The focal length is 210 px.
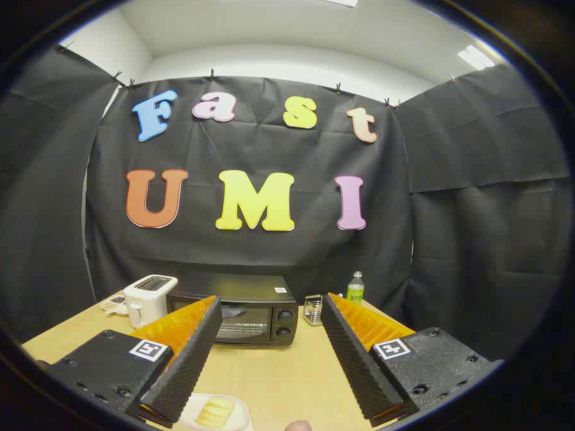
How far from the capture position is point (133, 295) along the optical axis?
0.388 metres

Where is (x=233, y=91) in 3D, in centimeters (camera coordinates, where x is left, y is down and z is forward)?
(28.7, -80.5, 92.1)

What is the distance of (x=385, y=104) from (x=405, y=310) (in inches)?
59.60

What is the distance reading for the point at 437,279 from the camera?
78.3 centimetres

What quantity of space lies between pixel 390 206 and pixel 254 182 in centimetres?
71.2

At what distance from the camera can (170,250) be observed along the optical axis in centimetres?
76.3

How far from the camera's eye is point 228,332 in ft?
1.437

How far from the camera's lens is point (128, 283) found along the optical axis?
69.1 centimetres

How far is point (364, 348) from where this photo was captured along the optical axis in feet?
0.233

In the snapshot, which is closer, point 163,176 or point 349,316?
point 349,316

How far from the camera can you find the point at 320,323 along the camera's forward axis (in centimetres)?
60.3

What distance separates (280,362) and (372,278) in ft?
2.379

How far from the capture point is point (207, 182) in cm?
85.6

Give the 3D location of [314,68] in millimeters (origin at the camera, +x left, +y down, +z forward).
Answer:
(-216, -1182, 1051)

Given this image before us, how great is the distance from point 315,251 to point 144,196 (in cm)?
83.5

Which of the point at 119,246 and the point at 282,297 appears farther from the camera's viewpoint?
the point at 119,246
